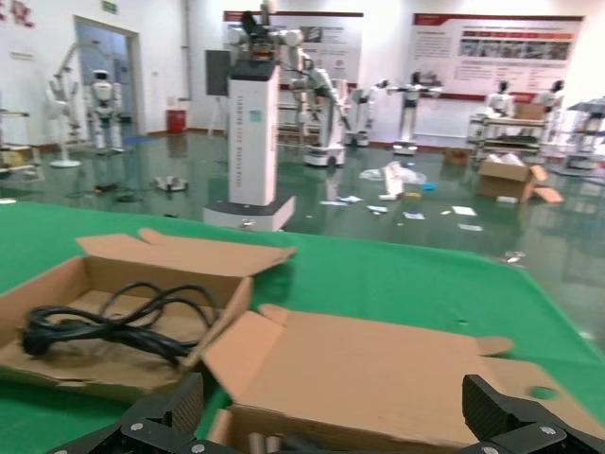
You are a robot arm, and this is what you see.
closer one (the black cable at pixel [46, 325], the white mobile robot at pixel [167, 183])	the black cable
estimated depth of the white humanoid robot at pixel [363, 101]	238.4 inches
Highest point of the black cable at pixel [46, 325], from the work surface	1.7 inches
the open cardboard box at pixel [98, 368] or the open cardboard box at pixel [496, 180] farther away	the open cardboard box at pixel [496, 180]
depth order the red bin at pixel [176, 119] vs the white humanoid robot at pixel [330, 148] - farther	the red bin
